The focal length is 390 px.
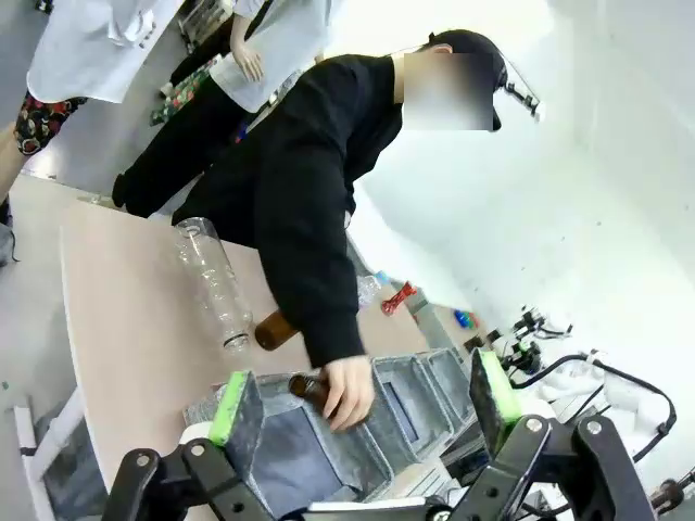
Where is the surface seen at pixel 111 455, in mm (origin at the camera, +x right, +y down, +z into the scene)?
(-253, 201, 332)

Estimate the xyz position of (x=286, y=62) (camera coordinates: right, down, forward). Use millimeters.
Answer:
(-217, -711, 1236)

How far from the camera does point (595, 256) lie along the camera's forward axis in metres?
3.19

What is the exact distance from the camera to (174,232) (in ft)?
2.15

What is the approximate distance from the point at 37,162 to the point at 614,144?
13.218ft

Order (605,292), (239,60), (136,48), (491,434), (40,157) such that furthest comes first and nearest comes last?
1. (605,292)
2. (40,157)
3. (239,60)
4. (136,48)
5. (491,434)

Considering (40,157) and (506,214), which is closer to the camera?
(40,157)

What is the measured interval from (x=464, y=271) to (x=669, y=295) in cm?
210.9

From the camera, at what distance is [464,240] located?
3915 mm

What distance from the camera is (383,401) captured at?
0.67 metres

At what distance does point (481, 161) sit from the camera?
10.070 ft

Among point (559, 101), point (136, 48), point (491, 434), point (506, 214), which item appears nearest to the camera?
point (491, 434)

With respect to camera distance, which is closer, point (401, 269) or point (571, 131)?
point (401, 269)

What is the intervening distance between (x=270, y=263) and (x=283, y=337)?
6.41 inches

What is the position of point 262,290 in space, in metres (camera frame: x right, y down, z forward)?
(-0.173, 0.048, 0.777)

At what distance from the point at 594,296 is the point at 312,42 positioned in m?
3.28

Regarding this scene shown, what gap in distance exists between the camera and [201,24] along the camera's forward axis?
10.289ft

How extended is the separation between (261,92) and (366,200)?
0.92m

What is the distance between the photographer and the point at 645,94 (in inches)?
76.48

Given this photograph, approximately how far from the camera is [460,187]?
327.8 cm

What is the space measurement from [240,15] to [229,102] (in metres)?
0.35

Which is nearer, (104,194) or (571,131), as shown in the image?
(104,194)

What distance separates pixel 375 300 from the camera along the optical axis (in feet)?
4.06
